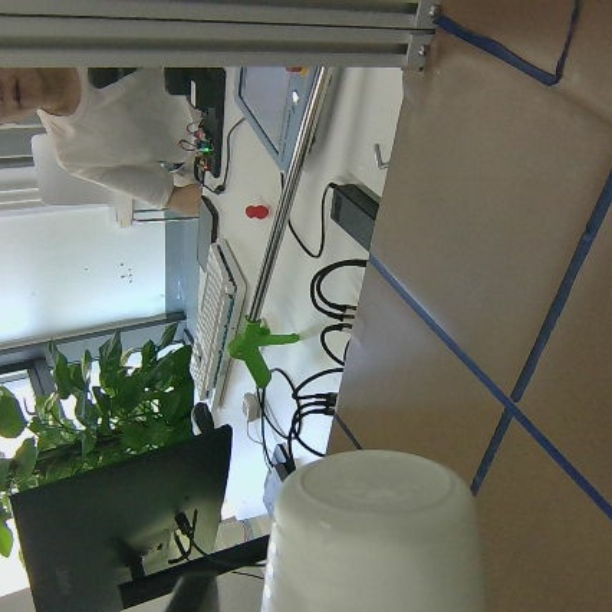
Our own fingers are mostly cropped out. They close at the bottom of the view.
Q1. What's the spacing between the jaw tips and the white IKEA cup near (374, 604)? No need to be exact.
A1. approximately 0.02 m

